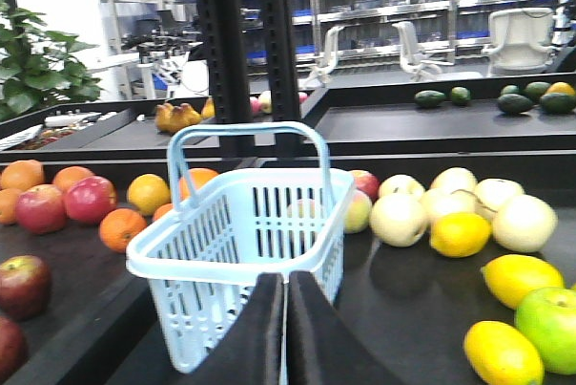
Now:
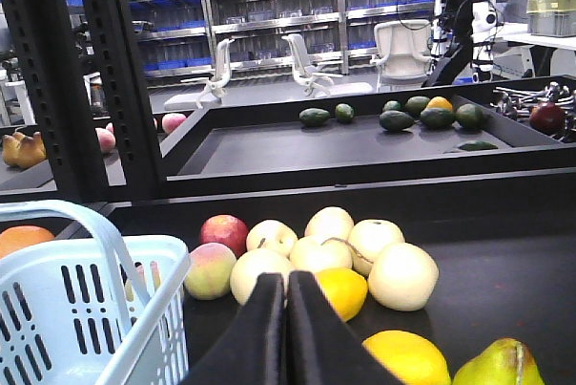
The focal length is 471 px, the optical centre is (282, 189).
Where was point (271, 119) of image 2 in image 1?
[386, 100]
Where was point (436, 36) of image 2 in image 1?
[559, 25]
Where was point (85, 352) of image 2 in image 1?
[261, 255]
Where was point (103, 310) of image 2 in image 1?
[279, 223]
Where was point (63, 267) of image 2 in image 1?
[254, 188]
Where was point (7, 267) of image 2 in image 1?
[218, 183]
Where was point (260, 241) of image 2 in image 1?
[394, 189]
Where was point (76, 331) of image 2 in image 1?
[257, 238]
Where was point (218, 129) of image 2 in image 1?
[335, 108]
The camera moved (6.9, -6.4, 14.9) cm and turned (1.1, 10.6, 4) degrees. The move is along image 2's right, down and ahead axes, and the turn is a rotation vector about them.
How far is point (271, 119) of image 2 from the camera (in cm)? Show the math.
In image 1: (386, 100)
Lens distortion: small
Corrected for the turn = (386, 100) rotated by (-1.1, -10.6, -4) degrees = (291, 107)
Parallax in x = 291 − 271 = 20 px
Pixels from centre = 291 − 282 = 9 px
Depth = (focal length × move right − pixels from centre × move ahead) / parallax = (471 × 6.9 − 9 × 14.9) / 20 = (3249.9 − 134.1) / 20 = 3115.8 / 20 = 155.8 cm
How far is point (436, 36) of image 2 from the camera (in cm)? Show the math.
In image 1: (559, 25)
Lens distortion: small
Corrected for the turn = (559, 25) rotated by (-1.1, -10.6, -4) degrees = (441, 34)
Parallax in x = 441 − 436 = 5 px, too small to triangulate
Depth by eye ≈ 262.6 cm
